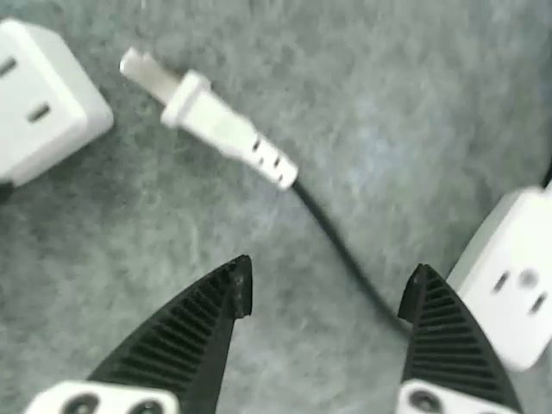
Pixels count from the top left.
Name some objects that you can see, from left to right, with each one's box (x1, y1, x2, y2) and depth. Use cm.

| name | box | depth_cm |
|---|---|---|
| white power plug | [0, 19, 113, 186] | 9.4 |
| white power plug | [120, 48, 298, 190] | 10.0 |
| white power plug | [448, 187, 552, 371] | 12.2 |

